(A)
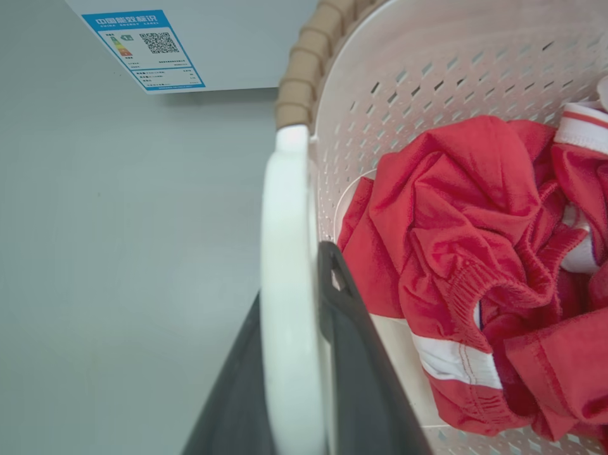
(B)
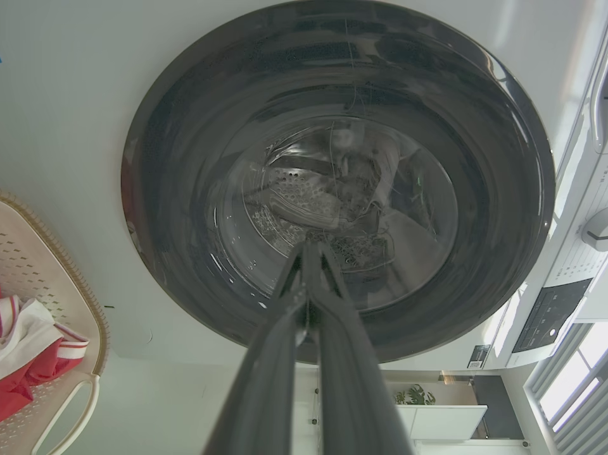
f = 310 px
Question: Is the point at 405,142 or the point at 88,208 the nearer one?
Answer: point at 405,142

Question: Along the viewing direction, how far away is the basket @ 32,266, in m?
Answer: 0.378

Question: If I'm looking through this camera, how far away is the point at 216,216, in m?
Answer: 0.401

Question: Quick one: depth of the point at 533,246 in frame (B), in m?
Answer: 0.335

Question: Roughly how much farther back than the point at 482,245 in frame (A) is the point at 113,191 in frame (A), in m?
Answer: 0.150

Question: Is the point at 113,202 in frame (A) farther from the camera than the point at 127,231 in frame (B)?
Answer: no

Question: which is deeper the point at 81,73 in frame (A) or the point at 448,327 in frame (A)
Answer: point at 81,73 in frame (A)

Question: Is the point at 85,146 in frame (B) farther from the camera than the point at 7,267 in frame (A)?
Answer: yes

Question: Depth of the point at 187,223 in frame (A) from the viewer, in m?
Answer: 0.295

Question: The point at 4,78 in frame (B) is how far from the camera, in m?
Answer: 0.334

